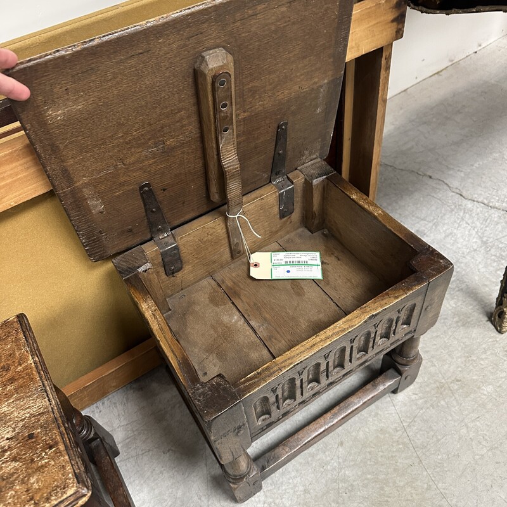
[INFO] est. length of the open storage compartment near (288, 312) (mm): 448
[INFO] the wooden stretcher rail near (326, 423) width estimate (mm): 29
[INFO] the paper price tag near (286, 265) length estimate (mm): 112
[INFO] Euclidean the white string tag tie near (241, 231)–the open storage compartment near (288, 312) (mm): 142
